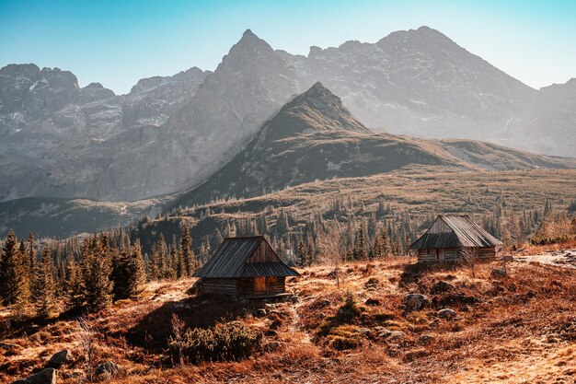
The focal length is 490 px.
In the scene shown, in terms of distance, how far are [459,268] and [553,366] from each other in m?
34.6

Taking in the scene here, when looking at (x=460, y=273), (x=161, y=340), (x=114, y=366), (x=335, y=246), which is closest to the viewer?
(x=114, y=366)

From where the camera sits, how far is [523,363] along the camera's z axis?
82.0 ft

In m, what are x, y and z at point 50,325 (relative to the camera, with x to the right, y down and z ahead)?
(-20.40, 11.44, 41.72)

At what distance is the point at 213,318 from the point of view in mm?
43000

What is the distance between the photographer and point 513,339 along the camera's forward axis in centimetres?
2911

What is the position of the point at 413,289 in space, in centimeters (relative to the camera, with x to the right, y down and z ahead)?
(1192, 925, 4616)

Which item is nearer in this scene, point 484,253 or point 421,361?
point 421,361

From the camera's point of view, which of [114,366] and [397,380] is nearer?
[397,380]

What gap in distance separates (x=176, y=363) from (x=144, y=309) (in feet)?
52.5

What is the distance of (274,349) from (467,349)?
1254cm

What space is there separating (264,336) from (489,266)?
31489mm

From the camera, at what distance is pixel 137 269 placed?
6188 cm

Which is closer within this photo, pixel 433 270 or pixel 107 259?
pixel 433 270

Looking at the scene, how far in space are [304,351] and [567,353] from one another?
50.1ft

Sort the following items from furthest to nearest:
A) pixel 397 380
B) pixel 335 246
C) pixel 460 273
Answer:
pixel 335 246, pixel 460 273, pixel 397 380

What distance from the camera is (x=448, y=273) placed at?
5131 cm

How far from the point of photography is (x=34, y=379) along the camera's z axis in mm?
29156

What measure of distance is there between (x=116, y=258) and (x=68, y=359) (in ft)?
95.0

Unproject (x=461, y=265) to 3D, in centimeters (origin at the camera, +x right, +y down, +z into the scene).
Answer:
(2137, 907, 5994)

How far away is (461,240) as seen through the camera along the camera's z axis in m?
65.2

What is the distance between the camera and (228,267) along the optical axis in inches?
2121

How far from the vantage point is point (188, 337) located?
34125 millimetres
